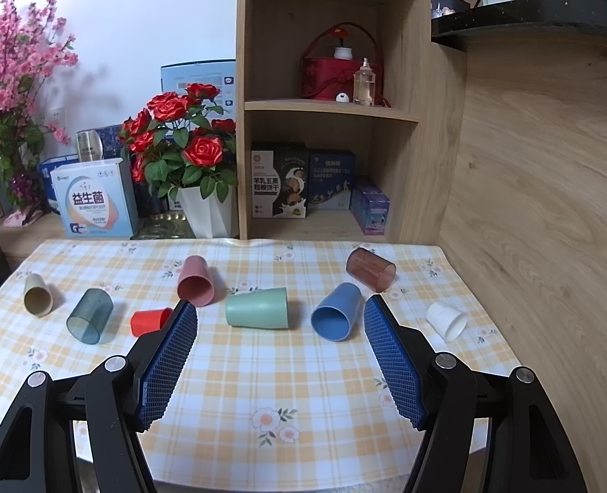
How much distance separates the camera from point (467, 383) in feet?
0.223

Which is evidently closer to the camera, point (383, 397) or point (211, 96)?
point (383, 397)

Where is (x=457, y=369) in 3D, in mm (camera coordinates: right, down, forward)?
(47, 37, 74)

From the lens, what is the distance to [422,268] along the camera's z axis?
0.696m

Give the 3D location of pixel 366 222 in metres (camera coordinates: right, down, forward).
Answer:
(0.186, -0.070, 0.857)

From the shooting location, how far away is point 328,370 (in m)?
0.433

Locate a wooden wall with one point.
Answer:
[545, 202]

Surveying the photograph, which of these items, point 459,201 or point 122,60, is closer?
point 459,201

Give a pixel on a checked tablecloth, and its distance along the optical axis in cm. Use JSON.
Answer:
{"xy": [283, 382], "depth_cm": 40.7}

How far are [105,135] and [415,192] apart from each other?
917 mm

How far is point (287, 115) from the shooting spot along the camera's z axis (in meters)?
0.897

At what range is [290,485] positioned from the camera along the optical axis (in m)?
0.269

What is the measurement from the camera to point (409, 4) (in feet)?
1.711

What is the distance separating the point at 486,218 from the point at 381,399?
446 mm

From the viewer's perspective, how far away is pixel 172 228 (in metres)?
0.844

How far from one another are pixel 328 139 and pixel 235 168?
0.435 m

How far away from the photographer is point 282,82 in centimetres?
83.1

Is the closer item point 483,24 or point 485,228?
point 483,24

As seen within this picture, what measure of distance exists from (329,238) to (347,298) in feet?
1.206
